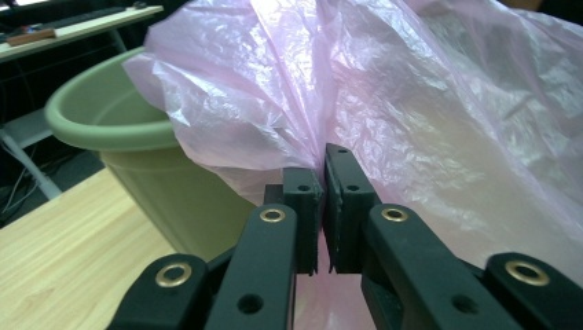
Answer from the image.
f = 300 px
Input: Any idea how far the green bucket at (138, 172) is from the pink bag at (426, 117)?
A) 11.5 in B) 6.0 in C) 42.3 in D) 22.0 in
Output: B
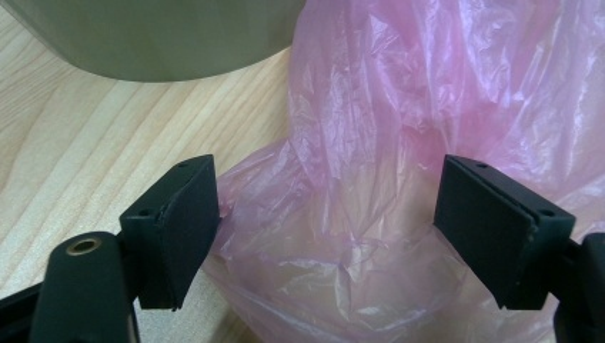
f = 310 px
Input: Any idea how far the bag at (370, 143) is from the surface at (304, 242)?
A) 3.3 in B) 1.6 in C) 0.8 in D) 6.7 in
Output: B
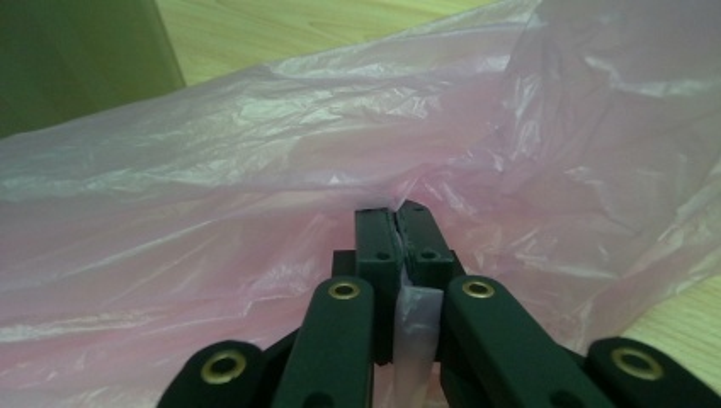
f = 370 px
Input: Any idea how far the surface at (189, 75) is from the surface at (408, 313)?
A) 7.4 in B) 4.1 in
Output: A
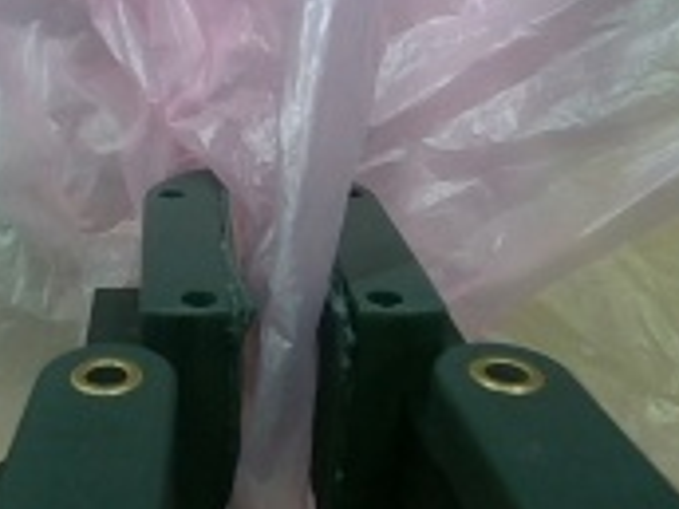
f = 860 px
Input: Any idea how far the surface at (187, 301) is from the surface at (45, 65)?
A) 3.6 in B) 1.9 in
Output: B
